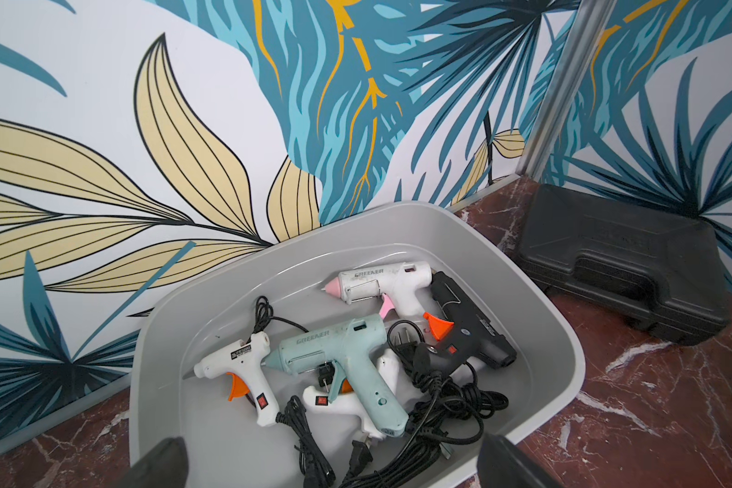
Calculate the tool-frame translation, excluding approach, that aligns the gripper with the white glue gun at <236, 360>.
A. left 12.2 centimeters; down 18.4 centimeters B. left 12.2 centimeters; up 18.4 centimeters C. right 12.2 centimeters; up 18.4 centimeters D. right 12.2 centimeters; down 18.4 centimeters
A

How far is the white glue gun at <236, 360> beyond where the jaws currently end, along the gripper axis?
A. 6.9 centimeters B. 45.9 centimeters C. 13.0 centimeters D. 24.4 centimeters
D

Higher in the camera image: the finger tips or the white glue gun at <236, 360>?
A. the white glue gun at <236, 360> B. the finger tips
A

